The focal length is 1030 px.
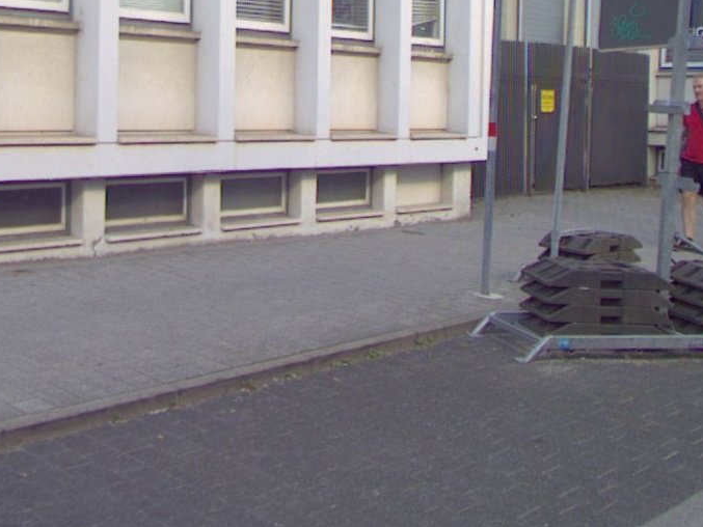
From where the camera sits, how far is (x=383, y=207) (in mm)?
10802

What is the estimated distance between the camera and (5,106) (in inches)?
285

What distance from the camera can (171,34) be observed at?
841cm

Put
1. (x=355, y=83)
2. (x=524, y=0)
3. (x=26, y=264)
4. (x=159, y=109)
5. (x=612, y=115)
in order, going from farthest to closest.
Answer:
1. (x=524, y=0)
2. (x=612, y=115)
3. (x=355, y=83)
4. (x=159, y=109)
5. (x=26, y=264)

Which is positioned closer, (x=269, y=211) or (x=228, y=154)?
(x=228, y=154)

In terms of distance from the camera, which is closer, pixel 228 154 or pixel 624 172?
pixel 228 154

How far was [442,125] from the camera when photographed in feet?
38.3

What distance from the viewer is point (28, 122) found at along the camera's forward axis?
24.3ft

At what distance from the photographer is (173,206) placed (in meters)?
8.83

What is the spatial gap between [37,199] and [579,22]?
436cm

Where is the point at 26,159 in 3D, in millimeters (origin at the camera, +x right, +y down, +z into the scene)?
(-2328, -700, 7152)

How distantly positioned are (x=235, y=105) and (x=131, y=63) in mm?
1029

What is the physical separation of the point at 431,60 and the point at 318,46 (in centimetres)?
215

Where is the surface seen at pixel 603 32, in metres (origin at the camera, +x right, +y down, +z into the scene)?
(1.80, -1.61, 7.73)

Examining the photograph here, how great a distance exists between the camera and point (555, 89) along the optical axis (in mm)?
14930

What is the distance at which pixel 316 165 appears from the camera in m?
9.91

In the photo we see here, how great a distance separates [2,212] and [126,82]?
1.47 m

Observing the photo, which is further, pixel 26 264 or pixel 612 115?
pixel 612 115

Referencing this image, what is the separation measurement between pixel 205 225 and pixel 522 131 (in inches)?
263

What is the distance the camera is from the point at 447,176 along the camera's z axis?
1192 centimetres

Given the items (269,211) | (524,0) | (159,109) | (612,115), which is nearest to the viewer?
(159,109)

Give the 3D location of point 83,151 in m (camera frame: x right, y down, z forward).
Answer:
(-2.01, -0.79, 7.55)

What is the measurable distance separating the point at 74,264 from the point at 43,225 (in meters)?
0.52
